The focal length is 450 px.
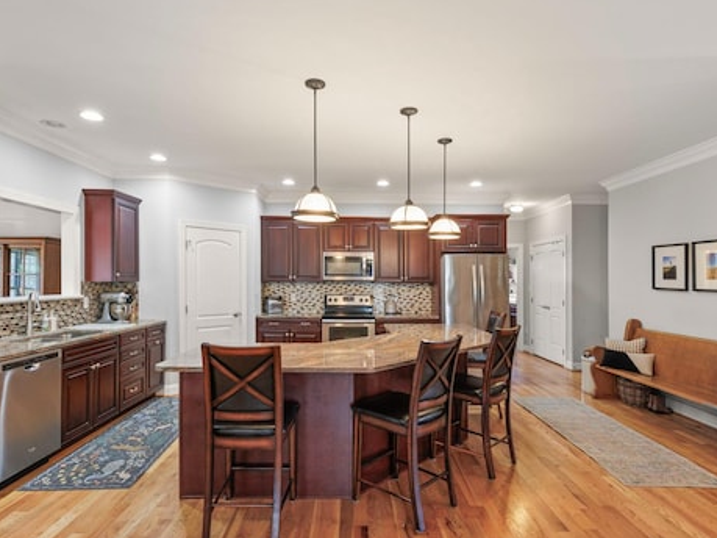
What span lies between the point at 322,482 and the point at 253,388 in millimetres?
953

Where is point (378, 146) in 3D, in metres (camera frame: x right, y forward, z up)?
(0.19, 4.33, 1.18)

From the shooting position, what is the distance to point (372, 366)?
2625 mm

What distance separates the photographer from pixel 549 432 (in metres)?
4.09

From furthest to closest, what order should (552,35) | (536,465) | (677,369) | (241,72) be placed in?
1. (677,369)
2. (536,465)
3. (241,72)
4. (552,35)

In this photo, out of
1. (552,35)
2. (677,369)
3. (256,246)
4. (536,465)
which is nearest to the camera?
(552,35)

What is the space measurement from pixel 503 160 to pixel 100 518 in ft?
15.0

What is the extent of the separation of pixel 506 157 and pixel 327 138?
1.93 metres

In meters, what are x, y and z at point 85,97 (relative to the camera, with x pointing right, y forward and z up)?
(-1.95, 3.17, 1.22)

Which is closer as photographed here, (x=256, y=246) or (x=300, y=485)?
(x=300, y=485)

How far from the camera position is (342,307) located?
651 cm

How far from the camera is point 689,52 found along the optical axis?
2.54 m

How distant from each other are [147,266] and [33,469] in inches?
98.1

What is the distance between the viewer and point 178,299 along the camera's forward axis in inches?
209

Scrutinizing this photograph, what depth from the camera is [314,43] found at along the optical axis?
243cm

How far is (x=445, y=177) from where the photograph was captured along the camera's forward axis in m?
5.62

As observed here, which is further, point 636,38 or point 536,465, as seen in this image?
point 536,465

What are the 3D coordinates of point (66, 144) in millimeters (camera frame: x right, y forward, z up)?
(-2785, 4233, 1183)

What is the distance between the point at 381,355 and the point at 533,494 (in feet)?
4.28

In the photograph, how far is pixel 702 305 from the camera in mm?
4450

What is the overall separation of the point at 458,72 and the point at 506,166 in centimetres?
253

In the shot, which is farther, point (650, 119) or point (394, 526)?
point (650, 119)

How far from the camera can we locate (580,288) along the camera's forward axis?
6833mm
